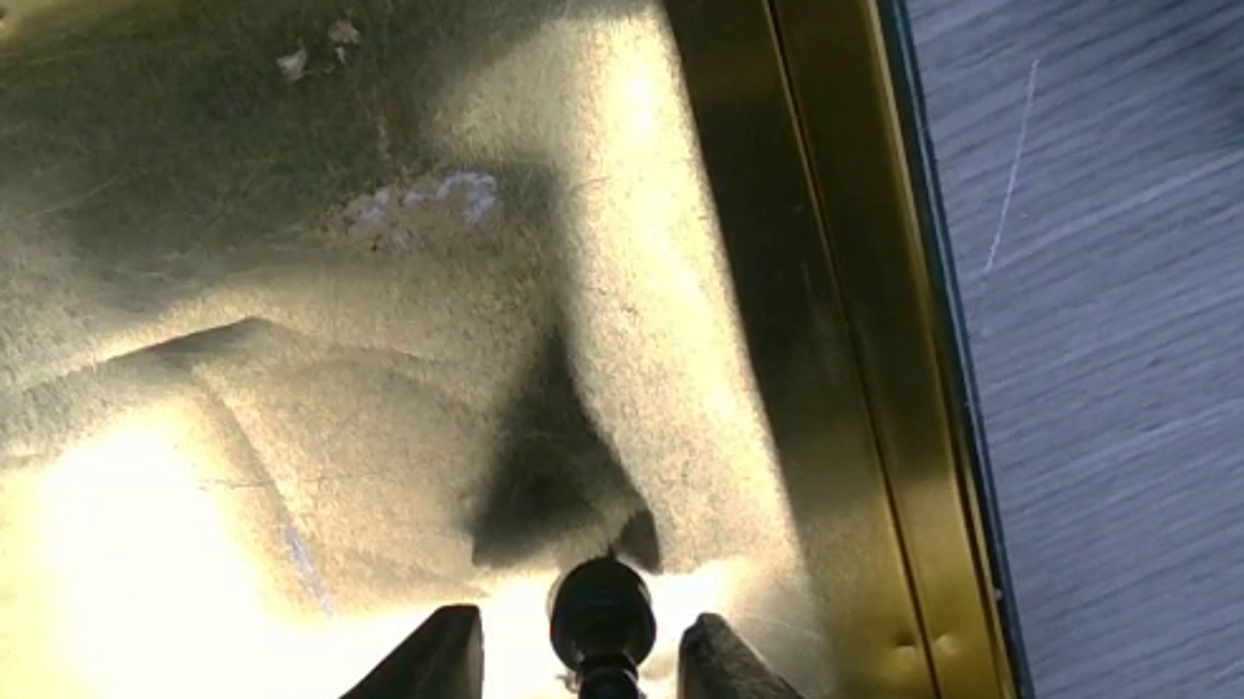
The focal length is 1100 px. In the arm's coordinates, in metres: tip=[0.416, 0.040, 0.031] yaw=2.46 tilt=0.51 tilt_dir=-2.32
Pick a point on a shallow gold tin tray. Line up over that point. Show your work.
Shallow gold tin tray: at (225, 263)
Where the gripper would land: (571, 599)
Gap right in the image: about -0.044 m
Gap up in the image: about 0.049 m
Image right, in the arm's axes = (cos(yaw), sin(yaw)) = (cos(2.46), sin(2.46)) = (-0.777, 0.630)
Image up, in the arm's axes = (-sin(yaw), cos(yaw)) = (-0.630, -0.777)
Move = gap right * image right + gap up * image up = -0.044 * (-0.777, 0.630) + 0.049 * (-0.630, -0.777) = (0.003, -0.066) m
New position = tip + move = (0.416, 0.040) + (0.003, -0.066) = (0.419, -0.026) m
Length of the move = sqrt(0.003^2 + (-0.066)^2) = 0.066 m
Lined up before the move (within 0.02 m)? 0.066 >= 0.02, so no
